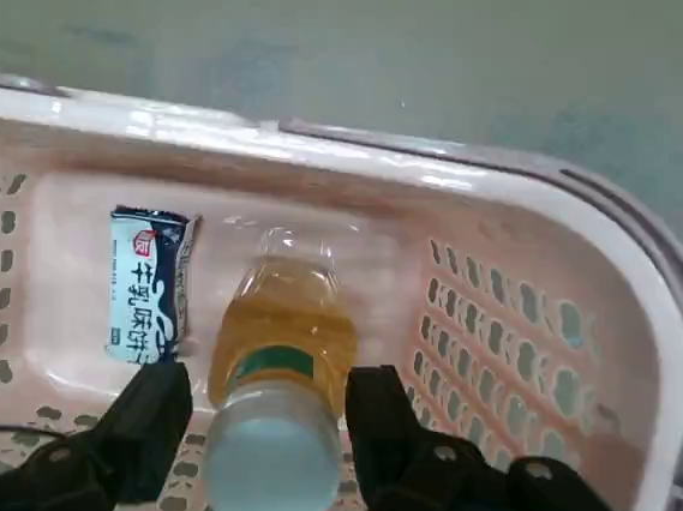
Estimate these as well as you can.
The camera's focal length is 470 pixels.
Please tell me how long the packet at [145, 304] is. roughly 8.9 centimetres
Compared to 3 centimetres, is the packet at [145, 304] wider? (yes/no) yes
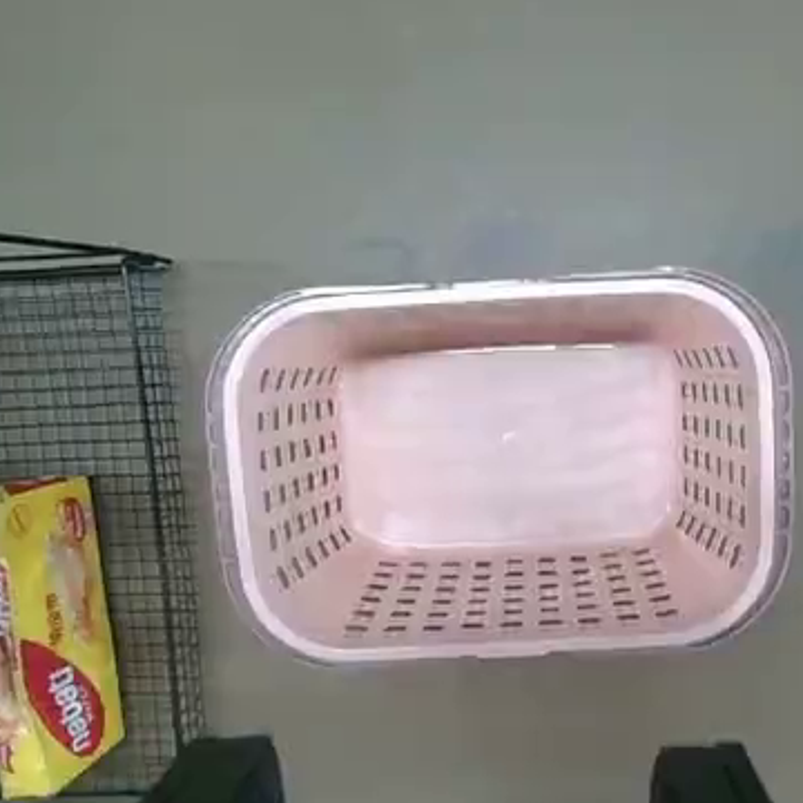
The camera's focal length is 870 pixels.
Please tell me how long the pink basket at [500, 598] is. roughly 30.1 centimetres
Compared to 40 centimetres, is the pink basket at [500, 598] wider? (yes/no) no
